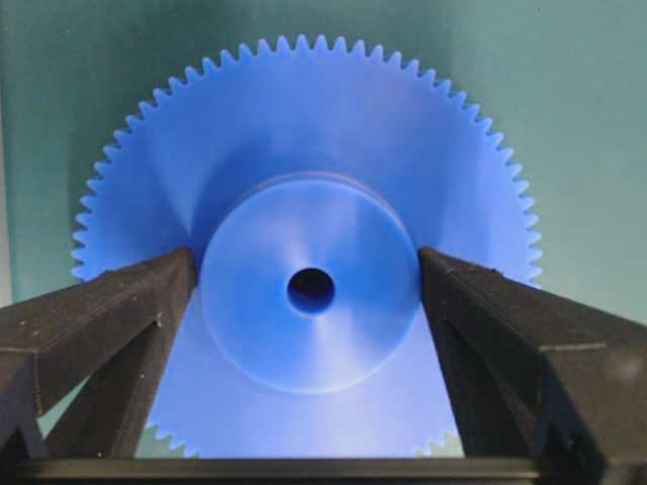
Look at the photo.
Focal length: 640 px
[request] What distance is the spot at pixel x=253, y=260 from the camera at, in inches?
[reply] The depth is 6.0 inches.
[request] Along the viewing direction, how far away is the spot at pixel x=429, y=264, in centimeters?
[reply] It's 14.9 centimeters away.
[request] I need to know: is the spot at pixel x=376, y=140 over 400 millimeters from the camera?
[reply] nope
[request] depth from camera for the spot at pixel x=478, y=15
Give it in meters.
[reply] Looks like 0.170 meters.
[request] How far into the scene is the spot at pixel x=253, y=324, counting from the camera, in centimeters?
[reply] Roughly 15.6 centimeters from the viewpoint.
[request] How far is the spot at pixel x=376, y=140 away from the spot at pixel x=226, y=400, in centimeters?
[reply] My estimate is 7.8 centimeters.
